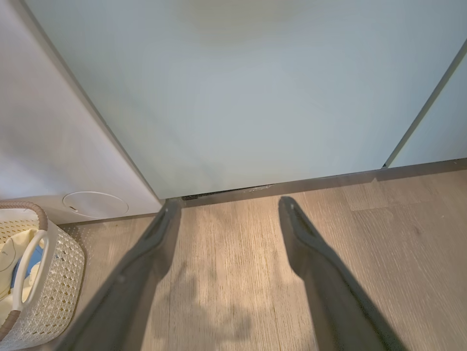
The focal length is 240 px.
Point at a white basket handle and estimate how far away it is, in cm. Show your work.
Pixel: (20, 303)
Opposite edges: (17, 310), (43, 229)
Apparent size = √((43 − 17)² + (310 − 229)²) = 85 px
Real size ≈ 10.9 cm
Depth = focal length × real size / apparent size = 240 × 10.9 / 85 = 30.8 cm
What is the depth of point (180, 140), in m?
0.311
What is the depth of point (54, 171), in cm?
34.0
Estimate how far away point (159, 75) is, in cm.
23.2
